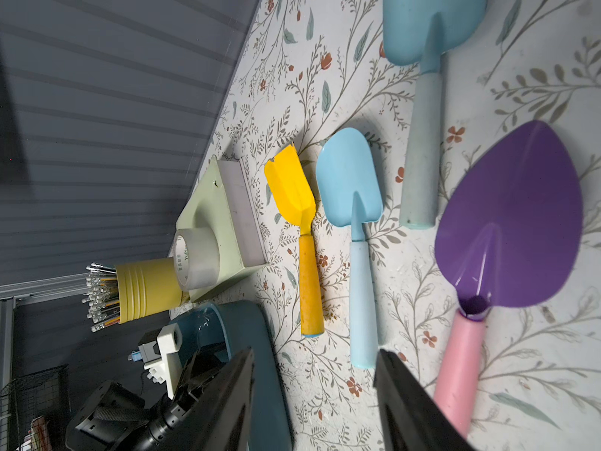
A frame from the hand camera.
For the light blue shovel near column 346, row 179, what's the left/right correction for the gripper in cm? Tell me briefly.
=> Something like 2.7 centimetres to the right.
Which do the jaws come closer to, the yellow shovel near column 292, row 193 or the purple shovel near column 509, row 227? Tell me briefly.
=> The purple shovel.
wrist view, fingers at the light blue shovel near column 346, row 179, up or down? Tell me briefly.
=> Up, toward the light blue shovel near column 346, row 179.
